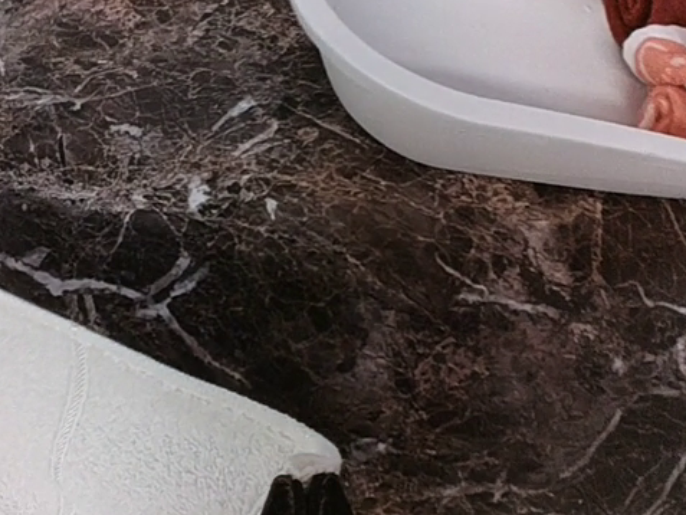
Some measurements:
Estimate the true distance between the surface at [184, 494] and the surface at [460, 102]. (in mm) ~149mm
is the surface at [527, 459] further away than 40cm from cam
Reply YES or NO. NO
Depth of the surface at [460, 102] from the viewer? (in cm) ~12.4cm
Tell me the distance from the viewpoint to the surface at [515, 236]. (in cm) ~20.4cm
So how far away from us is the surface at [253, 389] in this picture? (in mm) ~177mm
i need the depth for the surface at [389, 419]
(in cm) ~18.0cm
